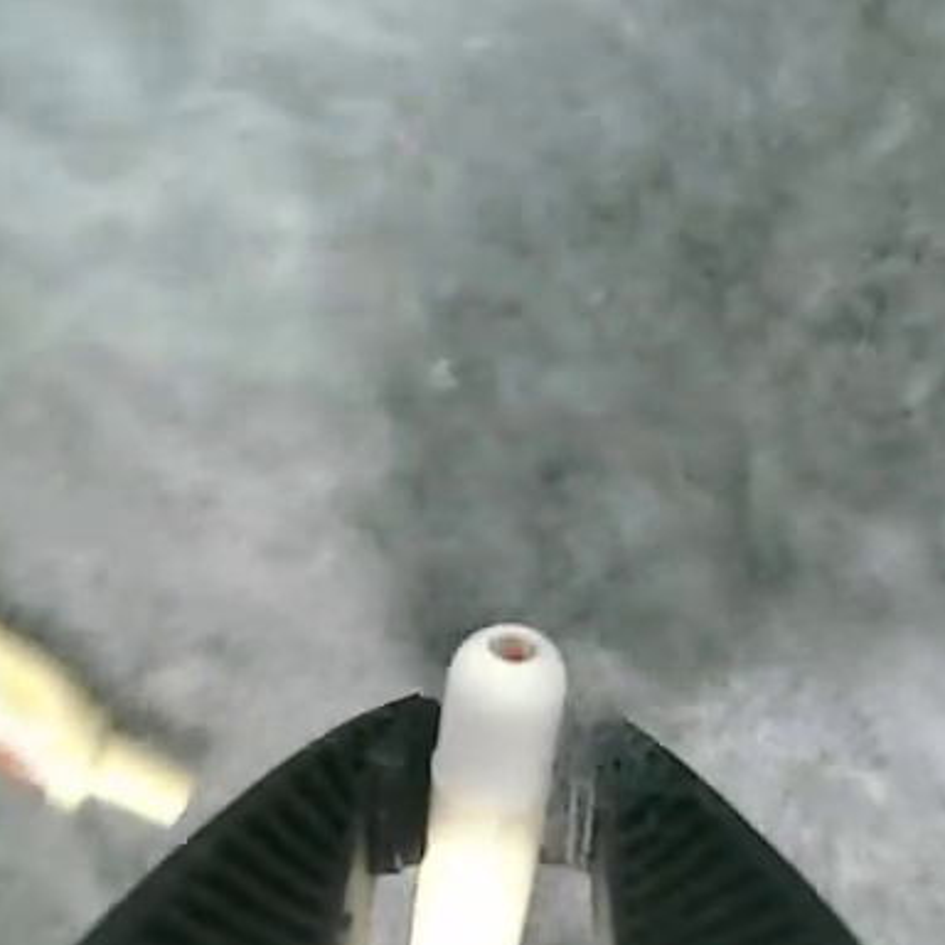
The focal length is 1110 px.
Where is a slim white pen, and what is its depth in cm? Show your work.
Pixel: (476, 909)
Edges: (418, 878), (533, 890)
Span in pixels = sqrt((533 - 418)**2 + (890 - 878)**2) = 116 px
Actual span ~ 1.3 cm
Depth = focal length * actual span / span in pixels = 1110 * 1.3 / 116 = 12.4 cm
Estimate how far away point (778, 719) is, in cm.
13.2
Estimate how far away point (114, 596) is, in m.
0.127
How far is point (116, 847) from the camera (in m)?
0.142
